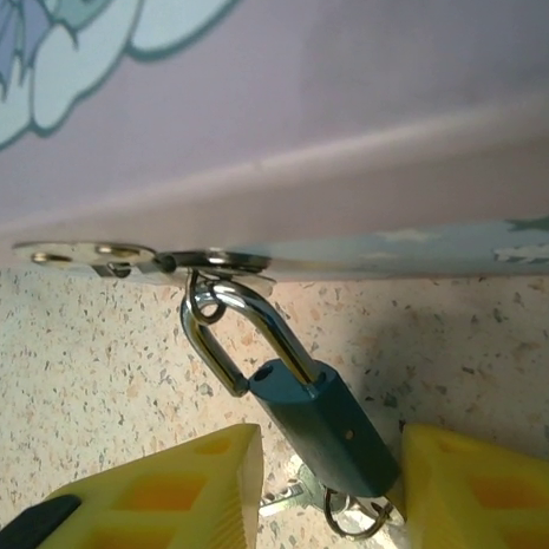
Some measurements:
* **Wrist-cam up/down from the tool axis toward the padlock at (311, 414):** up
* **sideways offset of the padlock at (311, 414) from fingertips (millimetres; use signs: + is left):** +4
